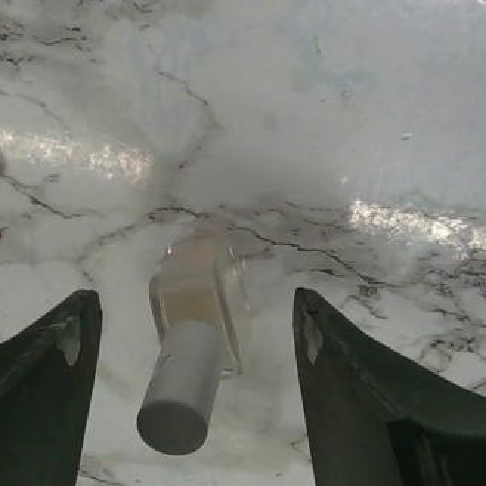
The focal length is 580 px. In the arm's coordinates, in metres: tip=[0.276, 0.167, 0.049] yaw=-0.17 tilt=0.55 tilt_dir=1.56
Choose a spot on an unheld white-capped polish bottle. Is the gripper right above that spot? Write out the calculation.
Unheld white-capped polish bottle: pixel (182, 386)
Spot straight below the gripper: (194, 302)
Gap right in the picture ≈ 0.001 m
Gap up in the picture ≈ -0.005 m
Picture right, in the arm's axes = (cos(yaw), sin(yaw)) = (cos(-0.17), sin(-0.17)) = (0.986, -0.169)
Picture up, in the arm's axes = (-sin(yaw), cos(yaw)) = (0.169, 0.986)
Move = gap right · picture right + gap up · picture up = 0.001 · (0.986, -0.169) + (-0.005) · (0.169, 0.986) = (0.000, -0.005) m
New position = tip + move = (0.276, 0.167) + (0.000, -0.005) = (0.276, 0.162) m
Length of the move = √(0.000² + (-0.005)²) = 0.005 m
Lined up (within 0.02 m)? 0.005 < 0.02, so yes
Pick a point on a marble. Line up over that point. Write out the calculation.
Marble: pixel (406, 89)
Spot straight below the gripper: (194, 302)
Gap right in the picture ≈ 0.056 m
Gap up in the picture ≈ 0.050 m
Picture right, in the arm's axes = (cos(yaw), sin(yaw)) = (cos(-0.17), sin(-0.17)) = (0.986, -0.169)
Picture up, in the arm's axes = (-sin(yaw), cos(yaw)) = (0.169, 0.986)
Move = gap right · picture right + gap up · picture up = 0.056 · (0.986, -0.169) + 0.050 · (0.169, 0.986) = (0.064, 0.040) m
New position = tip + move = (0.276, 0.167) + (0.064, 0.040) = (0.340, 0.207) m
Length of the move = √(0.064² + 0.040²) = 0.075 m
Already lined up (within 0.02 m)? 0.075 ≥ 0.02, so no
